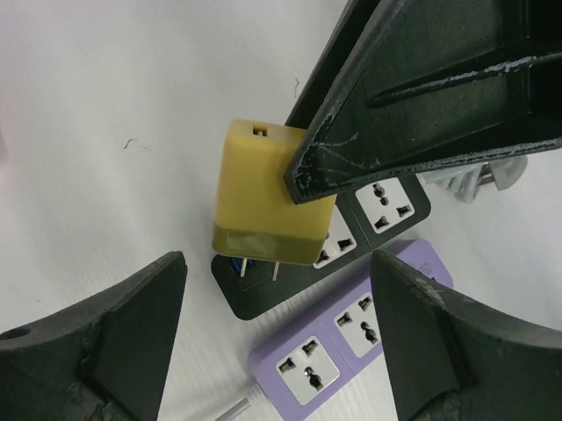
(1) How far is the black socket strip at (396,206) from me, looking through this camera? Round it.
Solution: That's 27 cm.
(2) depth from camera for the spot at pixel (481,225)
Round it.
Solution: Roughly 33 cm.
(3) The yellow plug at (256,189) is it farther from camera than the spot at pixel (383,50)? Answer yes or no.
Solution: yes
